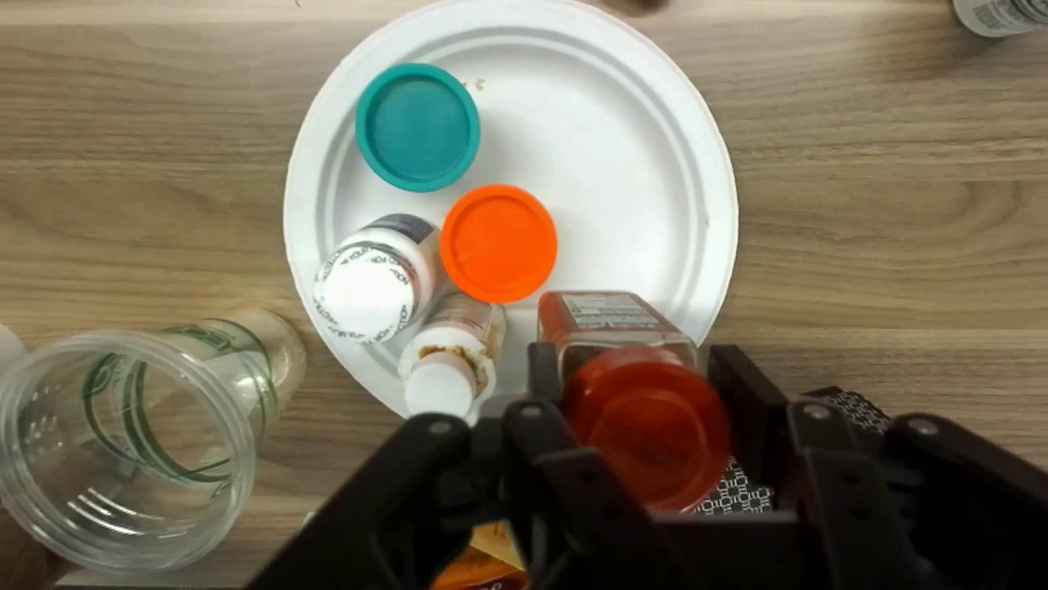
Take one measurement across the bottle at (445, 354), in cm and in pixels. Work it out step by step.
True size: about 3.8 cm
Opposite edges: (405, 347), (496, 365)
Size in the image = sqrt((496 - 405)^2 + (365 - 347)^2) = 93 px
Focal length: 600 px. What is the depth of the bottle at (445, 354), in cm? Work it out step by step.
Distance = focal length * true size / size in the image = 600 * 3.8 / 93 = 24.5 cm
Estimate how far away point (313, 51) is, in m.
0.291
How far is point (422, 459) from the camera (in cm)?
10.7
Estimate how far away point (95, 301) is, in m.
0.328
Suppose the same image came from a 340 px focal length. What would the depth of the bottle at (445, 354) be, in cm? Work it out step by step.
Distance = focal length * true size / size in the image = 340 * 3.8 / 93 = 13.9 cm
